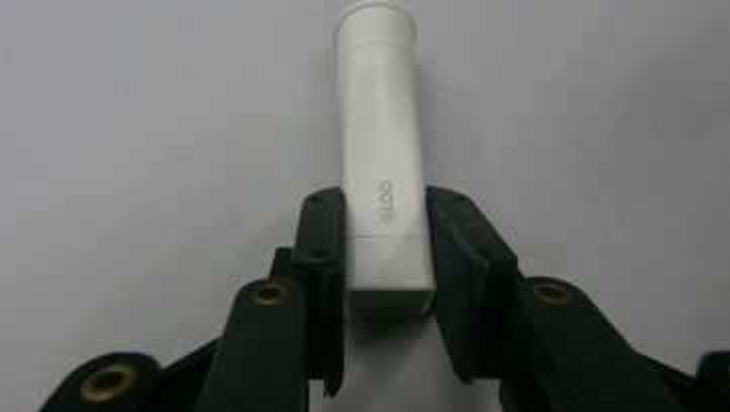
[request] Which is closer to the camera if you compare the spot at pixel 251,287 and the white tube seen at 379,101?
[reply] The spot at pixel 251,287.
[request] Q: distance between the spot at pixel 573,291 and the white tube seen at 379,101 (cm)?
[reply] 5.4 cm.
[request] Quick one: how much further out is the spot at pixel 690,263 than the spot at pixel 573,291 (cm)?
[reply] 4.7 cm.
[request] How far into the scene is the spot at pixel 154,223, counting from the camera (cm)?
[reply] 12.3 cm.
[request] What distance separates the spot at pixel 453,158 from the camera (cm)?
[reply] 13.4 cm.
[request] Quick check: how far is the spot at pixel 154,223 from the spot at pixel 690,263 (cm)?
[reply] 14.4 cm.
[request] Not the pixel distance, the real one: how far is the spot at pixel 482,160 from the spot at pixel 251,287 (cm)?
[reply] 9.0 cm.
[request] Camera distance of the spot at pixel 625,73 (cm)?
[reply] 15.3 cm.
